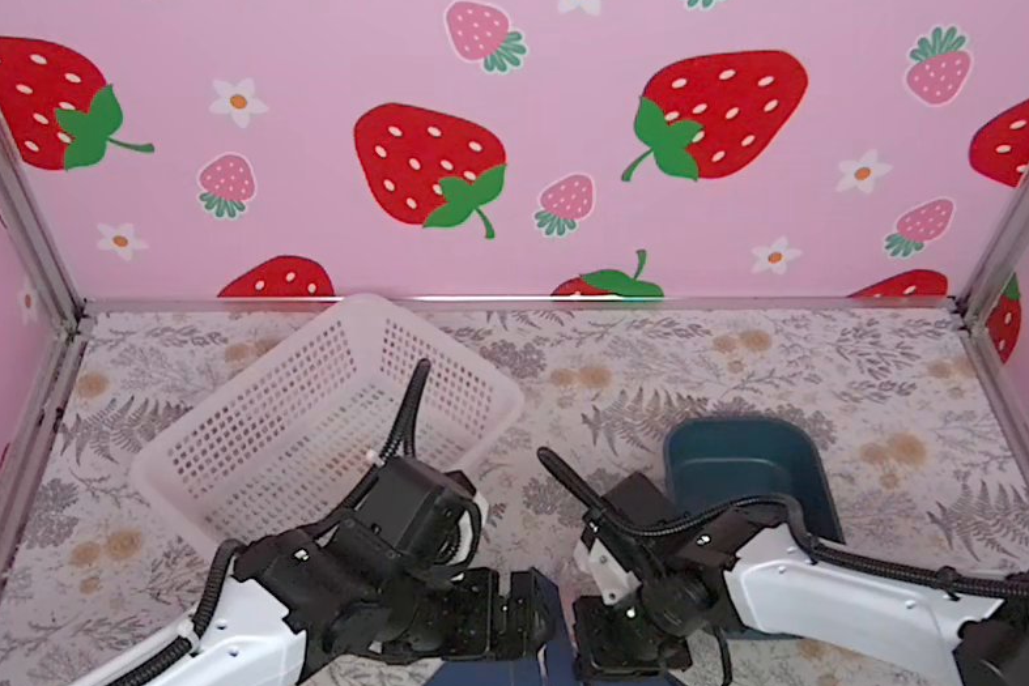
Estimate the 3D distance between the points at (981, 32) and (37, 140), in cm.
104.3
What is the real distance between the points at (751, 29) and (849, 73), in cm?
13.9
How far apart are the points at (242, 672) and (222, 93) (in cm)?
73.0
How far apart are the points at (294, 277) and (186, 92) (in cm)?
28.8
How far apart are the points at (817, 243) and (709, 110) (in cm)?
25.8
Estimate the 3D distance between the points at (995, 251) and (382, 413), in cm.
80.0
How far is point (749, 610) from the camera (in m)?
0.645
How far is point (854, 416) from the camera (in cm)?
113.6
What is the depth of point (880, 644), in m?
0.566
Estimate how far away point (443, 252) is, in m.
1.221
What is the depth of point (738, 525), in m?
0.686
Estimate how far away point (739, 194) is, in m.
1.135
